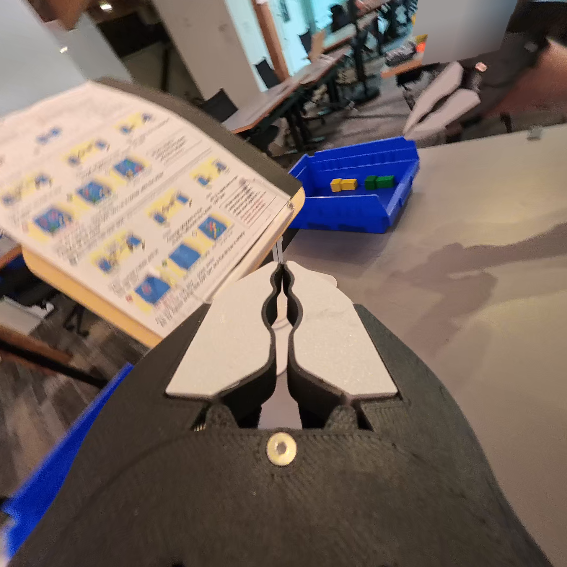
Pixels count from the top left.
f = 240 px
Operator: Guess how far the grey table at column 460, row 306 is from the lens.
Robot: Around 13.5 inches.
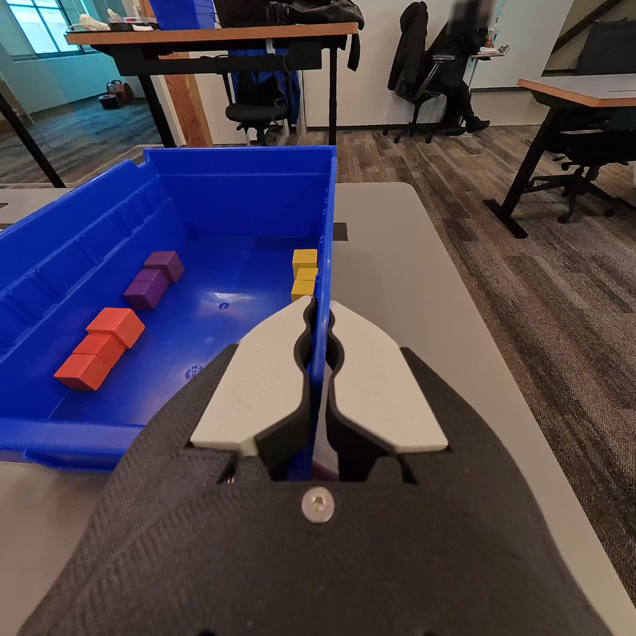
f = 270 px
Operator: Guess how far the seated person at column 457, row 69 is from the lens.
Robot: Around 113.9 inches.
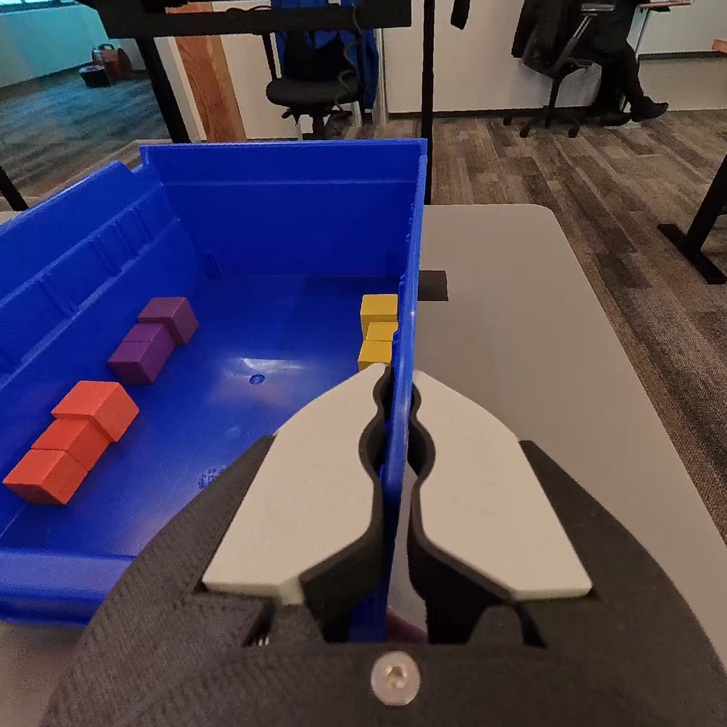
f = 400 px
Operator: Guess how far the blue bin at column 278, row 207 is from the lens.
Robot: Around 13.3 inches.
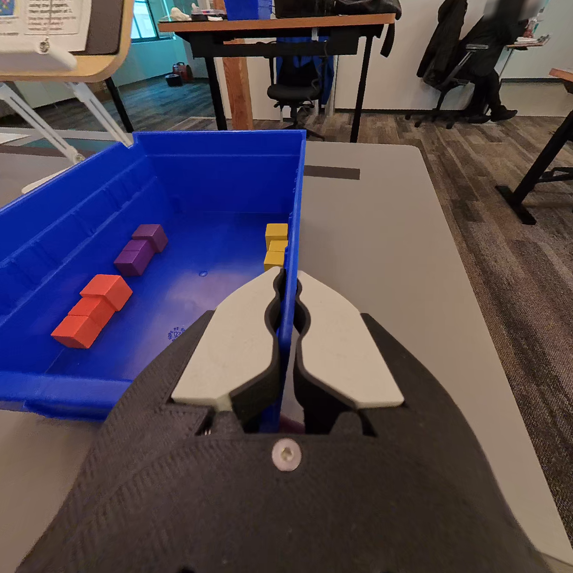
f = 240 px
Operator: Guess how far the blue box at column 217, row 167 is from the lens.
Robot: Around 12.3 inches.
